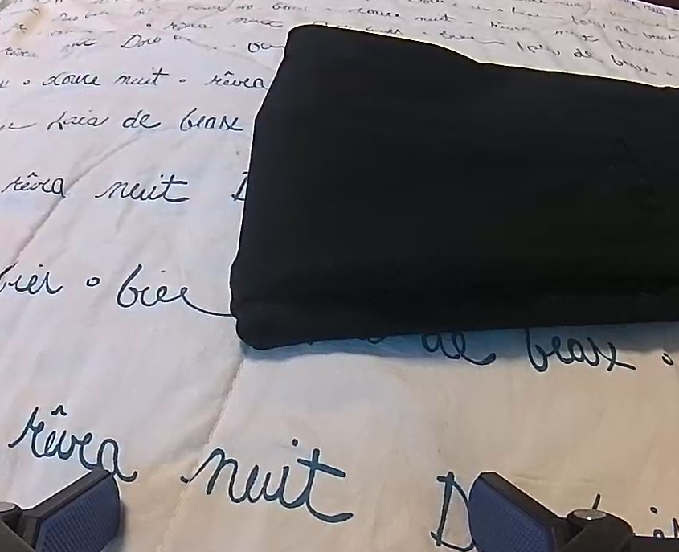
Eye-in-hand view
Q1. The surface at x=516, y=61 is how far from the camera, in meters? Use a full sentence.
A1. In this image, the depth of the surface at x=516, y=61 is roughly 0.410 m.

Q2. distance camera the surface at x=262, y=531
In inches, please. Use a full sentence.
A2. The z-distance from the camera to the surface at x=262, y=531 is 5.6 in.

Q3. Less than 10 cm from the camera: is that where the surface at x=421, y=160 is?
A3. no

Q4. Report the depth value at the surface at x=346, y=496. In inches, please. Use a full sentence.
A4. In this image, the depth of the surface at x=346, y=496 is roughly 6.0 in.

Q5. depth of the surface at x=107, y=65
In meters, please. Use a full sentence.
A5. From where the picture was taken, the surface at x=107, y=65 is about 0.399 m away.

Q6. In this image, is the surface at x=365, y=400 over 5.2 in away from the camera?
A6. yes

